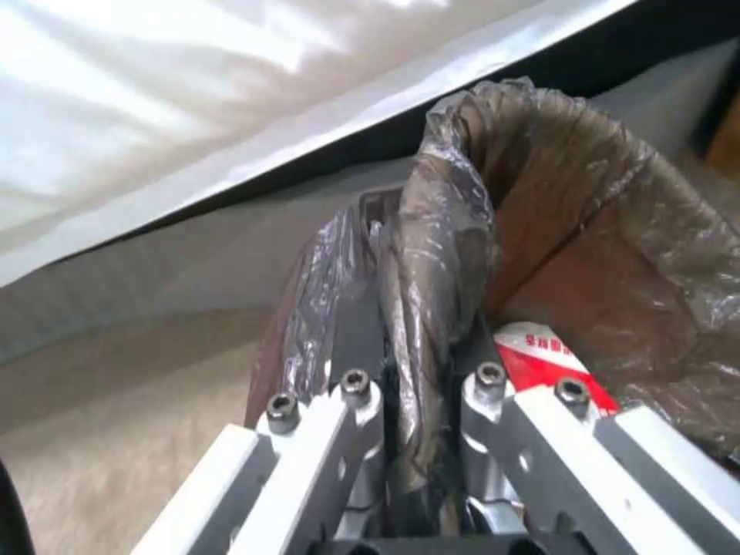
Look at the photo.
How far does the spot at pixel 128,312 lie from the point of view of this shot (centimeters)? It's roughly 64.9 cm from the lens.
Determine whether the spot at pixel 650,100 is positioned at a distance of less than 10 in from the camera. nope
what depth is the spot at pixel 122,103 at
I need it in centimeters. Looks like 30.6 cm.
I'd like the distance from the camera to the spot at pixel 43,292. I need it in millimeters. I'd say 591 mm.
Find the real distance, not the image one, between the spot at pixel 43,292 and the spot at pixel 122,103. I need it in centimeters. Estimated: 43.8 cm.
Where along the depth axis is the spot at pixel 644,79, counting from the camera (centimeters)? 52.4 cm, roughly.
